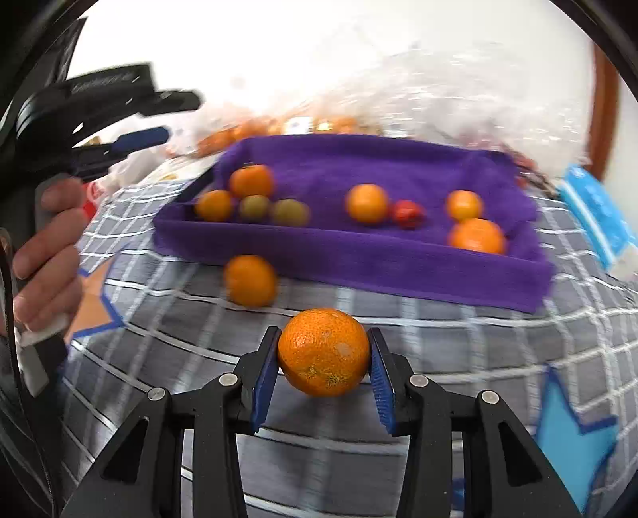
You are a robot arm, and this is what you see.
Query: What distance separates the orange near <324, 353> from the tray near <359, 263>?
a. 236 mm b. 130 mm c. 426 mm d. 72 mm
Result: d. 72 mm
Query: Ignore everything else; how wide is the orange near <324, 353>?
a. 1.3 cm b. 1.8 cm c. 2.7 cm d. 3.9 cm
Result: d. 3.9 cm
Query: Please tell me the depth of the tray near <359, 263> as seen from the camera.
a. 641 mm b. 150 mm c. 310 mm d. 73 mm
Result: b. 150 mm
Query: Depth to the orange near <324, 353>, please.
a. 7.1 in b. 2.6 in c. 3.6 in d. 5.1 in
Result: c. 3.6 in
